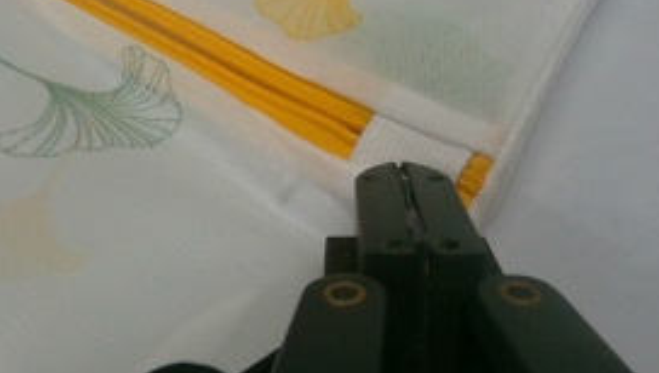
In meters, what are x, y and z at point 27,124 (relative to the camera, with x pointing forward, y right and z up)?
(0.137, -0.076, 0.016)

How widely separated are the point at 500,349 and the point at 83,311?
8.0 centimetres

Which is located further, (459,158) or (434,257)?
(459,158)

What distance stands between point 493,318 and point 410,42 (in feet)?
0.235

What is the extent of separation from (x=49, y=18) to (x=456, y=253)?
0.144 metres

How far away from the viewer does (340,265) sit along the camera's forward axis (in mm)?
81

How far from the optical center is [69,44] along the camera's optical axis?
0.489 feet

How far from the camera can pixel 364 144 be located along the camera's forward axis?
0.099 meters

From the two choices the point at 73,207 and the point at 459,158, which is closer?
the point at 459,158

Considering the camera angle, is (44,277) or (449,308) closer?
(449,308)

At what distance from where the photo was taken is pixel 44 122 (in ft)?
0.443

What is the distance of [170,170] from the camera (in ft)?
0.377

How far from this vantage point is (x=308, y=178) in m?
0.101

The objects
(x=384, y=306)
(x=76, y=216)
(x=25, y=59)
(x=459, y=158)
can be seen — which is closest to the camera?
(x=384, y=306)

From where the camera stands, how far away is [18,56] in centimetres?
15.3

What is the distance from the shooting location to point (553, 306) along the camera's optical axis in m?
0.064

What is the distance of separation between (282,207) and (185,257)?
0.069ft

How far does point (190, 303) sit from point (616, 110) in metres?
0.093

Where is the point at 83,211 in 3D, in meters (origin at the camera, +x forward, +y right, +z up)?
(0.116, -0.053, -0.005)

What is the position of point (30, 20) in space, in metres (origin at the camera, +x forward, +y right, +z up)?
(0.160, -0.089, 0.050)

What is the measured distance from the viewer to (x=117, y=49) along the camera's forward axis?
13.7 centimetres

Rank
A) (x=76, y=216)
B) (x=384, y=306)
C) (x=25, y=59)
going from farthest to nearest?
1. (x=25, y=59)
2. (x=76, y=216)
3. (x=384, y=306)
